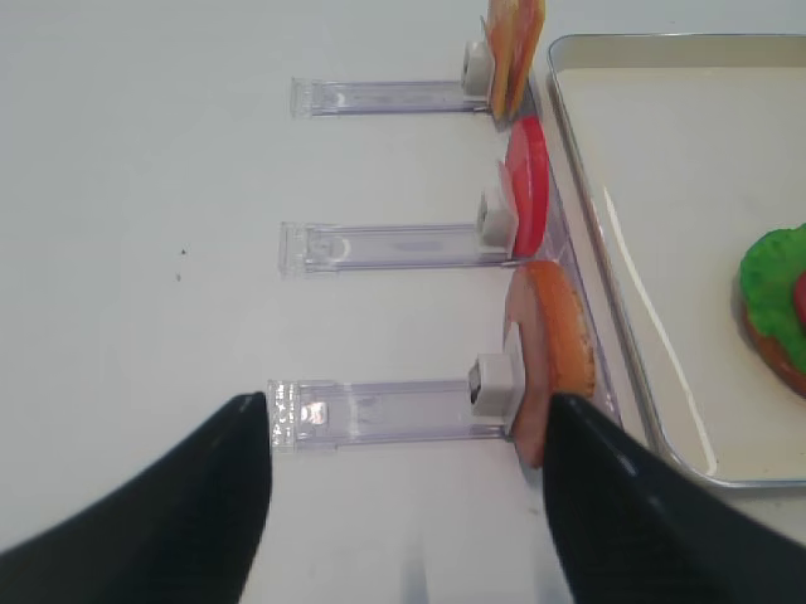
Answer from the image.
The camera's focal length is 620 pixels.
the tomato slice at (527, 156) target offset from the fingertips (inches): right: 2.7; up: 0.2; forward: 9.5
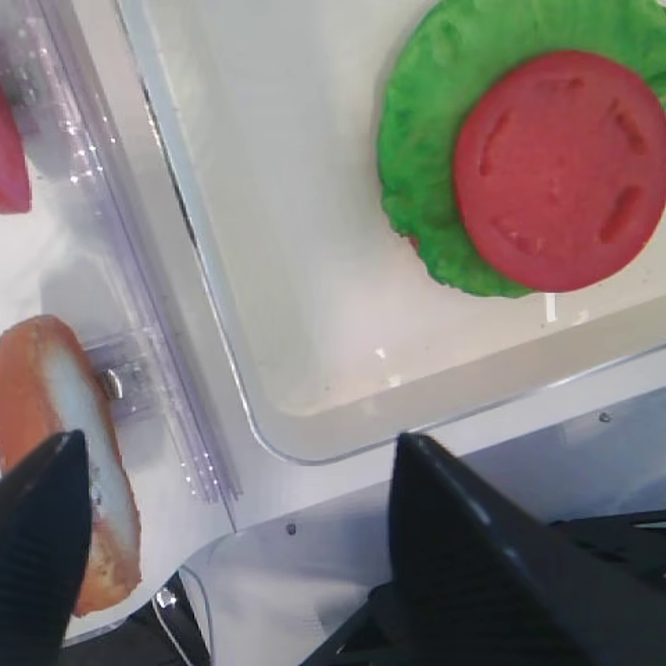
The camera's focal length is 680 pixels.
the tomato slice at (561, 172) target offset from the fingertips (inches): right: 4.5; up: 1.0; forward: 5.3
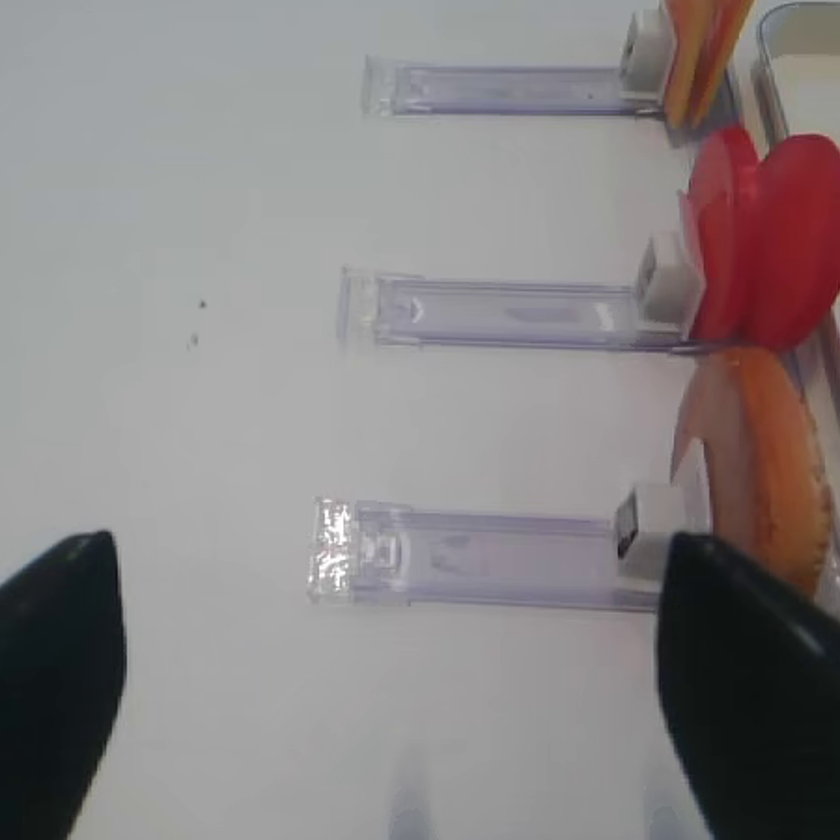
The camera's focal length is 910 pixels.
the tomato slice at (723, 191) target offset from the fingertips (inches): right: 5.0; up: 0.1; forward: 9.1
